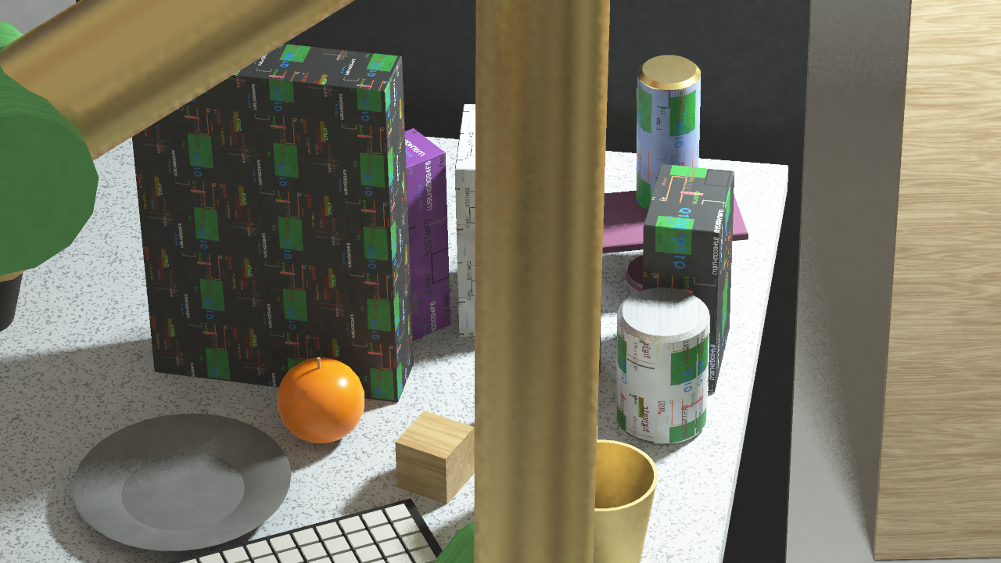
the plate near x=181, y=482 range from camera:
2.61 meters
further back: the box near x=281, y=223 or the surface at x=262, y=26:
The box near x=281, y=223
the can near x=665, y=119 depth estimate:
2.73 meters
